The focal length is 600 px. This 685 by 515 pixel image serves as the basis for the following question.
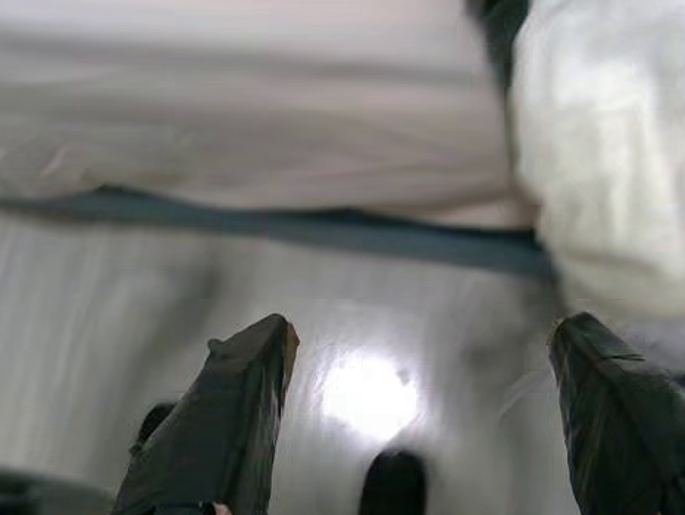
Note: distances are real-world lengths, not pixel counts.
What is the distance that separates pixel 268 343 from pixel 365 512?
0.582 m

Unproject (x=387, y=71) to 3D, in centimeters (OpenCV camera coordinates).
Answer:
(2.0, -8.4, 26.9)

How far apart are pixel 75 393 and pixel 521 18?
65.2 centimetres

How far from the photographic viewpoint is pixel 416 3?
258 mm

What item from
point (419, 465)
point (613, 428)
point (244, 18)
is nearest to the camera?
point (613, 428)

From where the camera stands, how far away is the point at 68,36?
0.959 feet

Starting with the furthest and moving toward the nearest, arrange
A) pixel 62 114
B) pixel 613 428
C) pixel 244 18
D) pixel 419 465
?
pixel 419 465, pixel 62 114, pixel 244 18, pixel 613 428

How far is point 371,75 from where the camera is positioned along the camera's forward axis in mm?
273

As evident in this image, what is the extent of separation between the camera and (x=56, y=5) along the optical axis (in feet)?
0.940

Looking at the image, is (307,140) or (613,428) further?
(307,140)

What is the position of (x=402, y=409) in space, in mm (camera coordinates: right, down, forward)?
(65, 166, 642)

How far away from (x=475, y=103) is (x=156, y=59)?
6.08 inches

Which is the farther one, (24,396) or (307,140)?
(24,396)

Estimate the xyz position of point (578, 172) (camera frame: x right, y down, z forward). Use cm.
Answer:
(8.0, -2.9, 19.8)

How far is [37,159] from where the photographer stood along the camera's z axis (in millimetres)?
429

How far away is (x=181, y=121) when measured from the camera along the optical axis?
1.098 feet

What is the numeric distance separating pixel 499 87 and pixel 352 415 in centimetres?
46.6

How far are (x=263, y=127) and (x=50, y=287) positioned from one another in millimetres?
520

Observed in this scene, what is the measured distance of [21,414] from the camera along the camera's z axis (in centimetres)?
69.4

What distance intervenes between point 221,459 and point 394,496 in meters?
0.593

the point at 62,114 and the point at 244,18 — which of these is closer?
the point at 244,18

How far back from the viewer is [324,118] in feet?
0.988

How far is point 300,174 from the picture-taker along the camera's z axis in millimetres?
368
